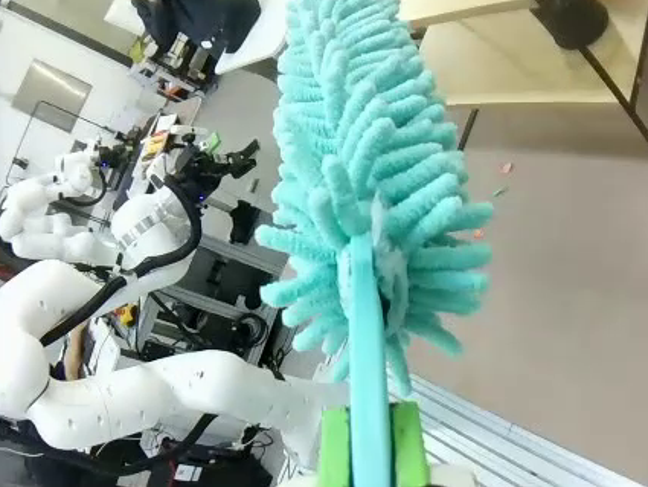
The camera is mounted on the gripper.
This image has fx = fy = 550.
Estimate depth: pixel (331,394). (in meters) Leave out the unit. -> 1.091
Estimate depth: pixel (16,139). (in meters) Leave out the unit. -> 5.245
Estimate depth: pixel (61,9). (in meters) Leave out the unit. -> 5.176
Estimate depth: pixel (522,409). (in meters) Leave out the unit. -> 0.662
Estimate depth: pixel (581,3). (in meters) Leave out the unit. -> 0.545
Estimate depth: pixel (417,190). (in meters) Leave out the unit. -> 0.172
